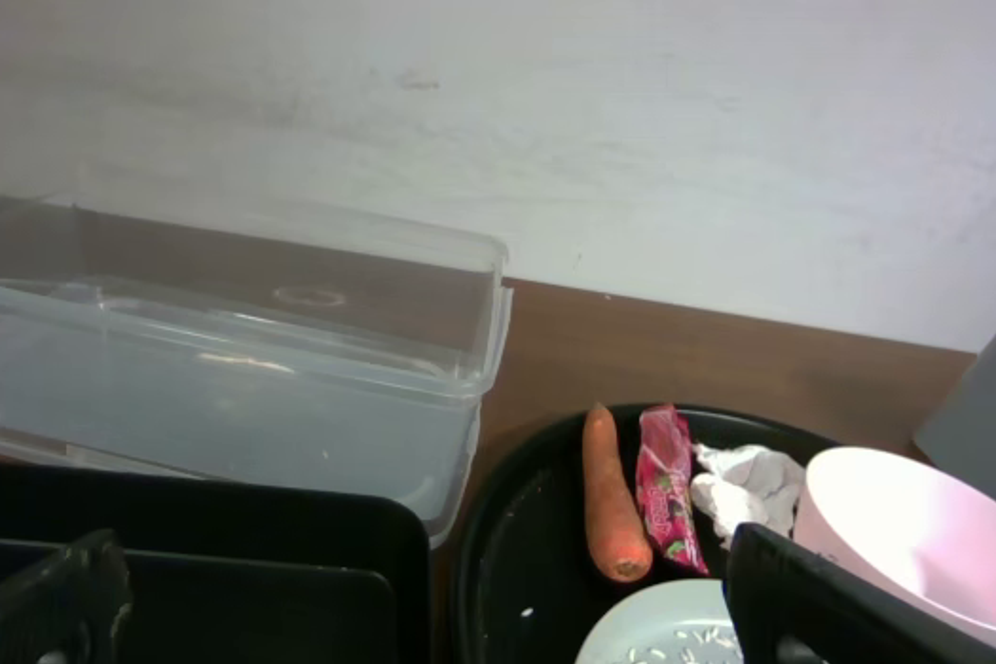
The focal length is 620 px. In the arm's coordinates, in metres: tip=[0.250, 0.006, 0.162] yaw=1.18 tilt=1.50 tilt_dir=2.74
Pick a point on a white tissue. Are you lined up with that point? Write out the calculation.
White tissue: at (748, 490)
Going straight down, the gripper lands: below the image
Offset right in the image ≈ 0.213 m
Offset up in the image ≈ 0.205 m
Image right, in the arm's axes = (cos(yaw), sin(yaw)) = (cos(1.18), sin(1.18)) = (0.381, 0.925)
Image up, in the arm's axes = (-sin(yaw), cos(yaw)) = (-0.925, 0.381)
Move = offset right × image right + offset up × image up = 0.213 × (0.381, 0.925) + 0.205 × (-0.925, 0.381) = (-0.108, 0.275) m
Target = tip + move = (0.250, 0.006) + (-0.108, 0.275) = (0.142, 0.281) m
Distance to move = √((-0.108)² + 0.275²) = 0.295 m
Lined up (within 0.02 m)? 0.295 ≥ 0.02, so no
